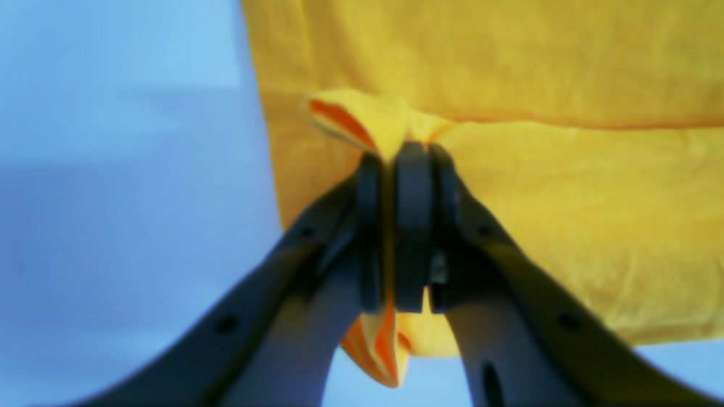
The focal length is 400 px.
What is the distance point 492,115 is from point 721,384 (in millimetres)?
158

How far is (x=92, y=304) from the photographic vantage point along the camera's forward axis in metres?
0.175

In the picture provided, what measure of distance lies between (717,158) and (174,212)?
0.654 ft

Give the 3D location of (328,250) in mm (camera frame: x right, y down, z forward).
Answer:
(-7, 10, 84)

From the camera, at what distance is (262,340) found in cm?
6.3

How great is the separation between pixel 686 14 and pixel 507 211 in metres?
0.094

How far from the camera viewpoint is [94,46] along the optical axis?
146mm

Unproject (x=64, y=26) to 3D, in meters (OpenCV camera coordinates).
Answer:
(-0.103, -0.062, 0.146)

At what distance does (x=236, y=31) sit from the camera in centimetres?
13.7

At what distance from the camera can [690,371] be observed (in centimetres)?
15.6

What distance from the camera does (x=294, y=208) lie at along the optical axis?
0.486 feet

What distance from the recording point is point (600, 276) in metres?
0.134

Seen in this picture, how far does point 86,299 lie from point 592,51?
0.718 feet

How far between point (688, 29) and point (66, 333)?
27.2 cm

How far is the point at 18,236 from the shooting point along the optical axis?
17.2cm

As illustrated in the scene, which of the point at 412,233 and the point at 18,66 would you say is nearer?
the point at 412,233

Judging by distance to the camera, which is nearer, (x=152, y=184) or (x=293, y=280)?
(x=293, y=280)

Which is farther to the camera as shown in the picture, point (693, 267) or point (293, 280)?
point (693, 267)

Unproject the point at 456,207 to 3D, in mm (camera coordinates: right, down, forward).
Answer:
(22, 1, 90)

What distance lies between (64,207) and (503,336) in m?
0.171

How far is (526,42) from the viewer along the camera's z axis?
0.429 feet
